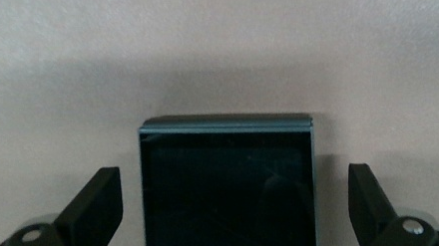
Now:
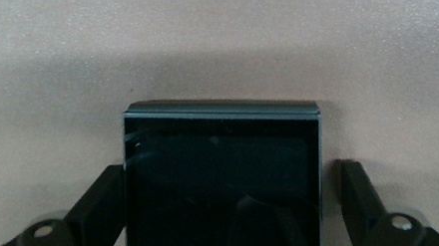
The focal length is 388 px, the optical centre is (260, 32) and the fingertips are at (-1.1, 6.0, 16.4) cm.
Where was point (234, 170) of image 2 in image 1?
[237, 178]
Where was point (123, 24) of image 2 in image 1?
[140, 47]
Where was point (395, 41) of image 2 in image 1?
[389, 40]
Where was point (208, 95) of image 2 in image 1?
[213, 107]
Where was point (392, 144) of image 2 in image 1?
[390, 138]
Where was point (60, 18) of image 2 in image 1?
[85, 43]
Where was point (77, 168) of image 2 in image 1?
[96, 161]
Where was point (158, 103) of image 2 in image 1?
[169, 118]
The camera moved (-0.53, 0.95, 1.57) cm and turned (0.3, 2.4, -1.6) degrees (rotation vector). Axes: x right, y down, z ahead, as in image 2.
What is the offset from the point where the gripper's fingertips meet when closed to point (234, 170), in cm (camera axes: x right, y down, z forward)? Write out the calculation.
Same point in image 1: (237, 178)
Lens distortion: small, but the point shifts too little to triangulate reliably
Estimated depth: about 13.5 cm
Right of the camera = (x - centre x) * depth / focal length = (234 - 260) * 13.5 / 388 = -0.9 cm
Down from the camera = (y - centre y) * depth / focal length = (170 - 32) * 13.5 / 388 = 4.8 cm
Offset = (right, down, depth) - fingertips = (-0.9, 4.8, 13.5) - (-1.1, 6.0, 16.4) = (0.2, -1.2, -2.9) cm
Would closing now pinch that exact spot? maybe
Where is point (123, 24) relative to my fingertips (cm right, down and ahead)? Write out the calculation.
Same point in image 1: (140, 47)
Lens distortion: small
Without the rotation = (140, 47) rotated by (-0.3, -2.4, 1.6) degrees = (122, 46)
Parallax in y = 46 - 24 = 22 px
Pixels from centre = 46 - 32 = 14 px
Depth = (focal length * move down - pixels from centre * move ahead) / parallax = (388 * 0.95 - 14 * 1.57) / 22 = (368.6 - 21.98) / 22 = 346.62 / 22 = 15.8 cm
Right of the camera = (x - centre x) * depth / focal length = (123 - 260) * 15.8 / 388 = -5.6 cm
Down from the camera = (y - centre y) * depth / focal length = (24 - 32) * 15.8 / 388 = -0.3 cm
Offset = (right, down, depth) - fingertips = (-5.6, -0.3, 15.8) - (-1.1, 6.0, 16.4) = (-4.5, -6.3, -0.6) cm
Would closing now pinch that exact spot? no
